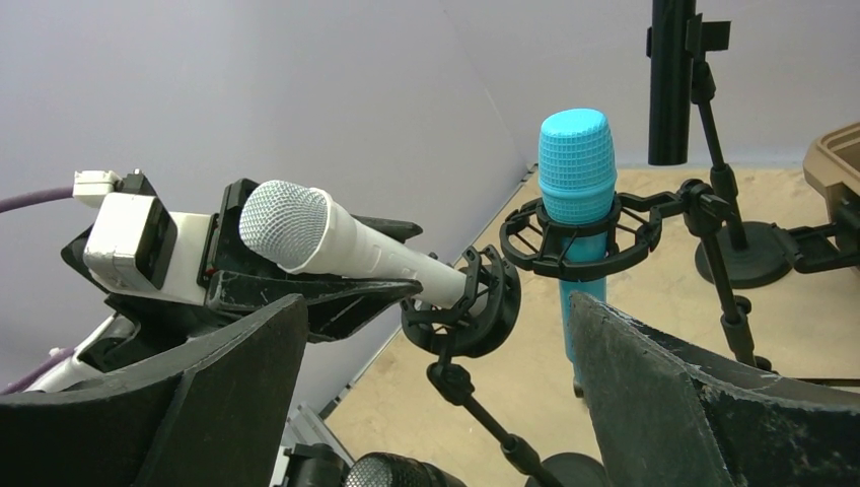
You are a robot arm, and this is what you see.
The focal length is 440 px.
Input: Find which of the grey grille located at (x=285, y=212) and the black mic located at (x=675, y=107) lies farther from the camera.
Output: the black mic
